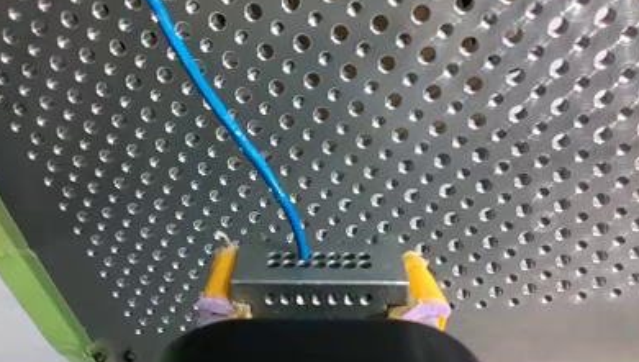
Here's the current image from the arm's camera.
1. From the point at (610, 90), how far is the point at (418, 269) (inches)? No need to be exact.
About 7 inches.
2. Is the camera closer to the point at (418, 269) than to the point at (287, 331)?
No.
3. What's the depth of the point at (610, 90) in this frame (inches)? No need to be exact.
About 10 inches.
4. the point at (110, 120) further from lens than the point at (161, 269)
No.
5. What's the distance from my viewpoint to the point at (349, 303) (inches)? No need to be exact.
About 5 inches.
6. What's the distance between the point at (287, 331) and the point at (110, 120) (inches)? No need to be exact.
About 10 inches.
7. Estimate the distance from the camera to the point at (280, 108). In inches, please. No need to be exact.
About 11 inches.
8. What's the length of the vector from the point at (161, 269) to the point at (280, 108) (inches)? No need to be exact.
About 6 inches.
